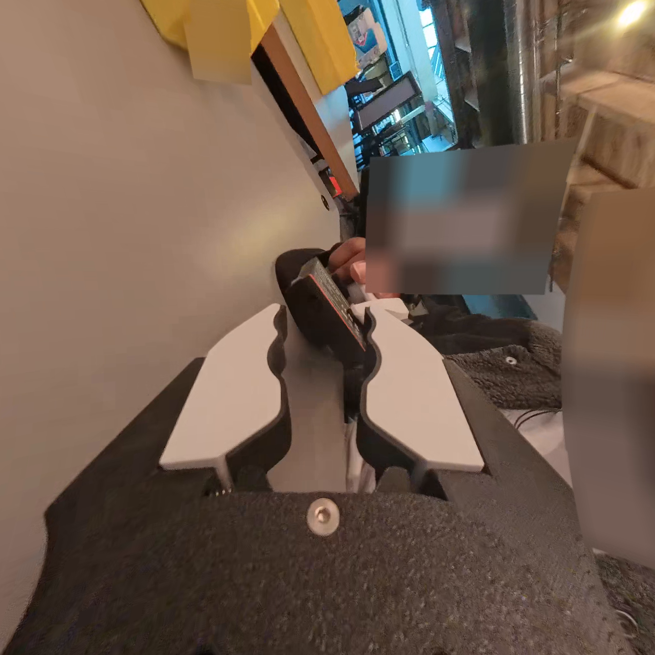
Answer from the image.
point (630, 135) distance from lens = 3250mm.
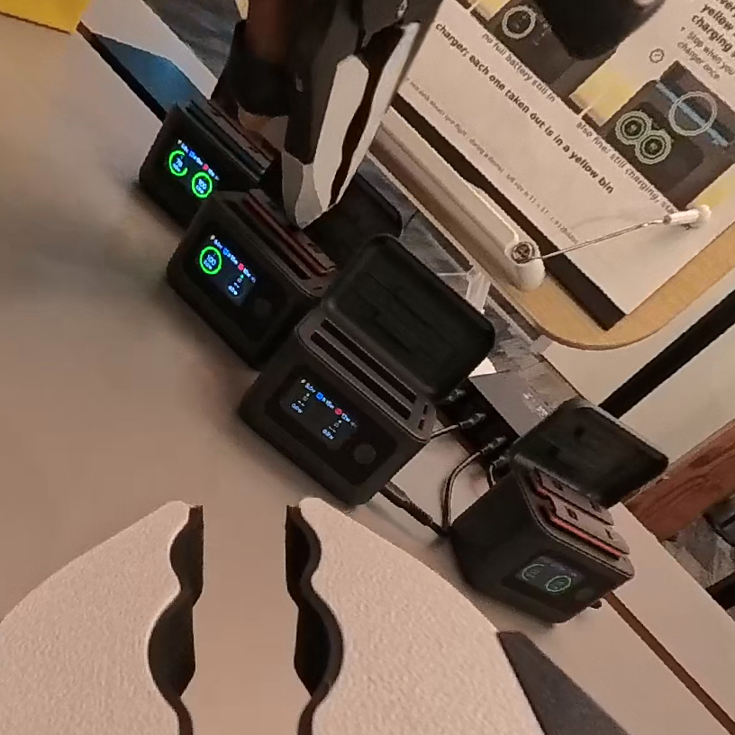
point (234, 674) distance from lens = 215mm.
